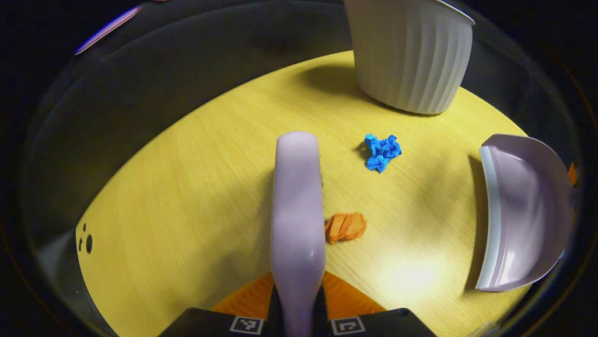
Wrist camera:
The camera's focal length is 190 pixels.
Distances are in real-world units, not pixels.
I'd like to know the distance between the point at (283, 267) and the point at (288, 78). 34.6 cm.
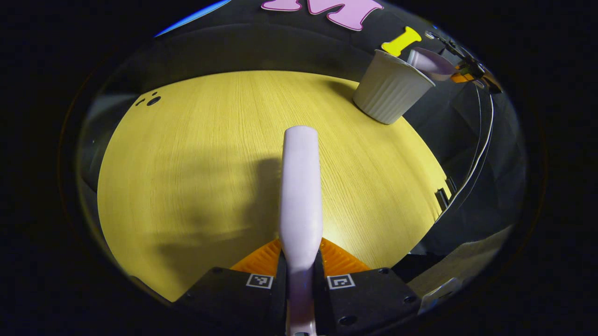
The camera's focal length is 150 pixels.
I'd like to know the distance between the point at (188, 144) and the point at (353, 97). 46.7 cm.
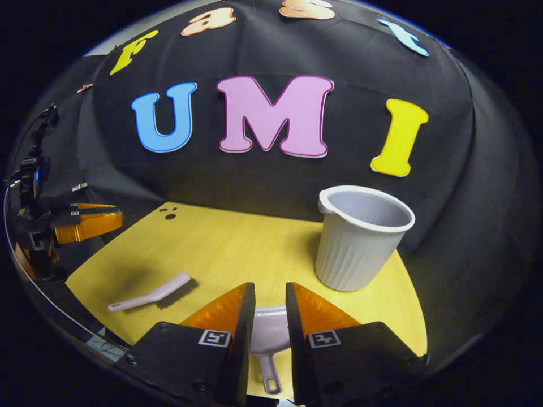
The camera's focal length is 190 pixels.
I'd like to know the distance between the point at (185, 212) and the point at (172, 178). 17.0 cm.
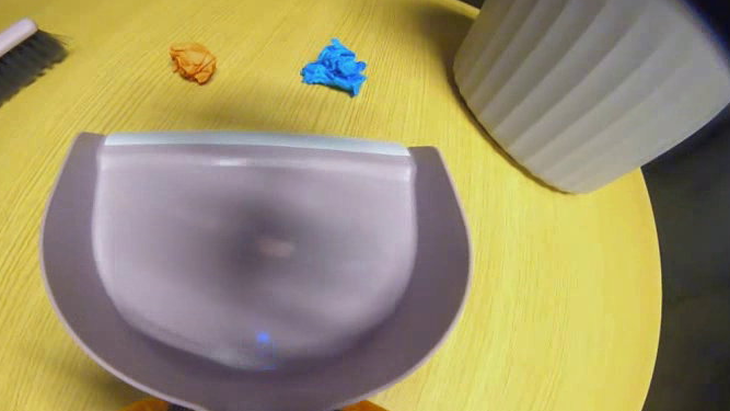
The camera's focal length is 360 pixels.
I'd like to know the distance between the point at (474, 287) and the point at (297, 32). 26.2 cm.
